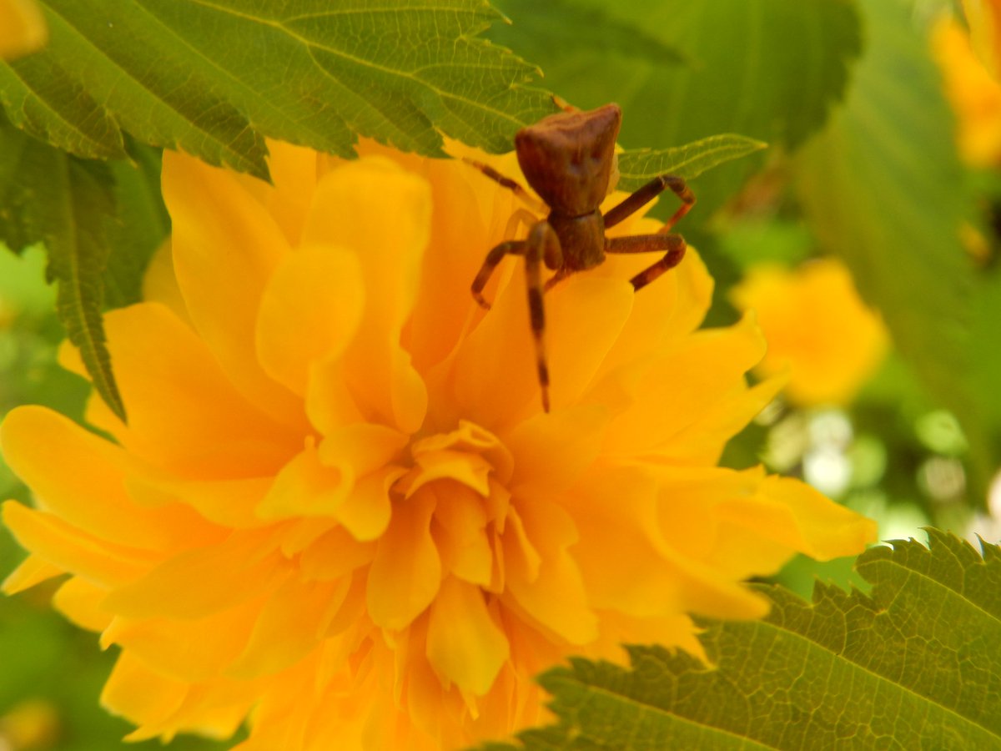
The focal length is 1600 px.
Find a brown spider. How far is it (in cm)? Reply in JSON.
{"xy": [575, 212], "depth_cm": 8.4}
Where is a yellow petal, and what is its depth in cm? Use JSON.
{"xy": [225, 271], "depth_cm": 8.2}
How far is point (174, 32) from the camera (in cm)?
8.2
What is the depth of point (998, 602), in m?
0.091
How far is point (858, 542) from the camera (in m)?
0.086
